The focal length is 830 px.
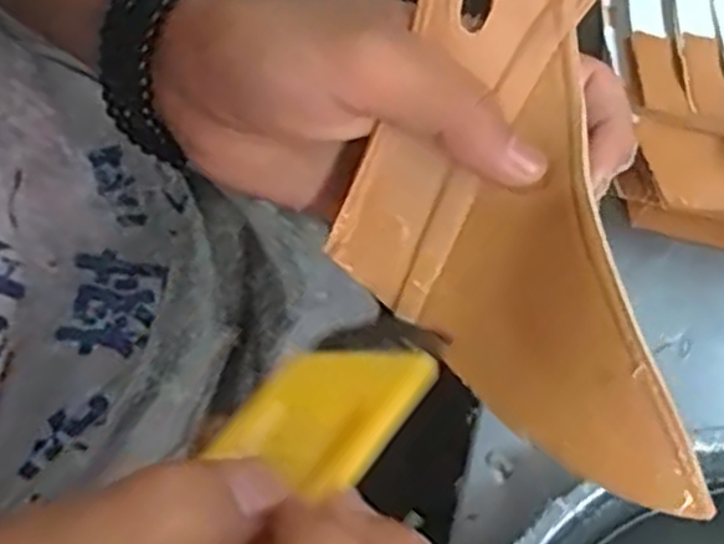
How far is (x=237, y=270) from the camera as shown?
48.7 cm

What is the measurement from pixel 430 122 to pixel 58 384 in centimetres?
24.0

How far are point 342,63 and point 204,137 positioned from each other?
6.3cm

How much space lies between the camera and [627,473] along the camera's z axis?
0.726ft

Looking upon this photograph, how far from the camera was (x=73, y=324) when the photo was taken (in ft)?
1.349

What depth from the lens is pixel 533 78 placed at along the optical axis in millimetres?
239

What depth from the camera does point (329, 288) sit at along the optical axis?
0.460 metres

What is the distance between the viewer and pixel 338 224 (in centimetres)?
25.6

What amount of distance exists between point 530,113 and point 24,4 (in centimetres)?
21.8

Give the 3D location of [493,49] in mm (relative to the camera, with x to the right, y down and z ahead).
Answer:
(39, -66, 236)

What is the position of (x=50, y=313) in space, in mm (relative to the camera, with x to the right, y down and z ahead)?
(-132, 15, 406)

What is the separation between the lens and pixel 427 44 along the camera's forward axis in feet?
0.769

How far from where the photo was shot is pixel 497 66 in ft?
0.778

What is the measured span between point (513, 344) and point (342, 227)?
6.2cm

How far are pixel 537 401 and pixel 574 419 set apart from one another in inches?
0.46

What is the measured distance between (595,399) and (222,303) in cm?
28.1

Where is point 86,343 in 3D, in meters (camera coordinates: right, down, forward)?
(-0.118, 0.028, 0.411)
